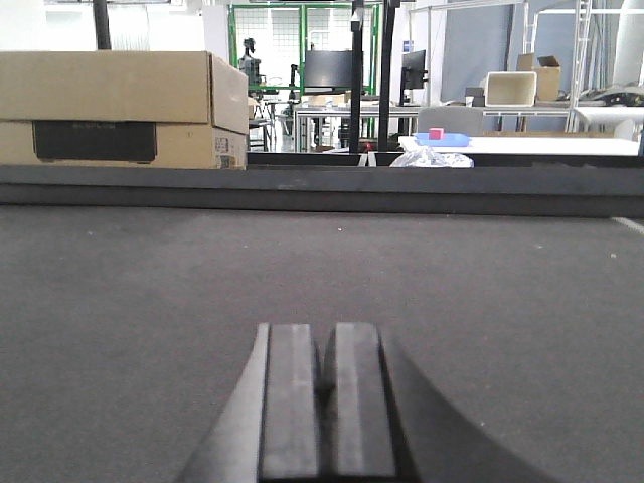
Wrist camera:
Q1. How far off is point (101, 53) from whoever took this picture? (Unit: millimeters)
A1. Roughly 921 mm

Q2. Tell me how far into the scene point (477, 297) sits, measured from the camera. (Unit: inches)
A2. Roughly 22 in

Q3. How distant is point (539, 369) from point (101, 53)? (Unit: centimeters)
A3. Roughly 88 cm

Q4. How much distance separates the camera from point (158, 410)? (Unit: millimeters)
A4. Roughly 377 mm

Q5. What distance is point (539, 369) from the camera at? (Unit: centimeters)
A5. Roughly 43 cm

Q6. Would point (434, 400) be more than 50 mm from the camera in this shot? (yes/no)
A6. Yes

